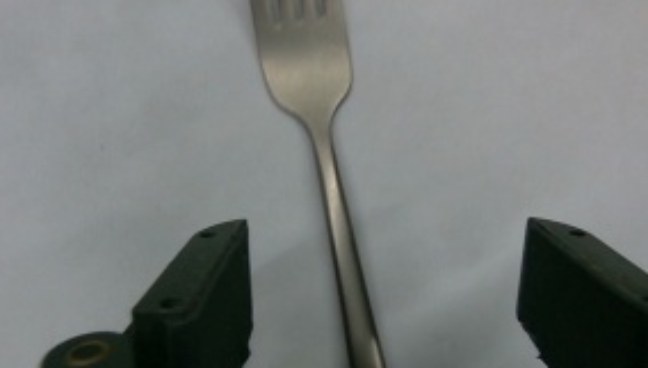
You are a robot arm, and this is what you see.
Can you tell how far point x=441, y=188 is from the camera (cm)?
13.0

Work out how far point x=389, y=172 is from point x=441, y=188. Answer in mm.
15

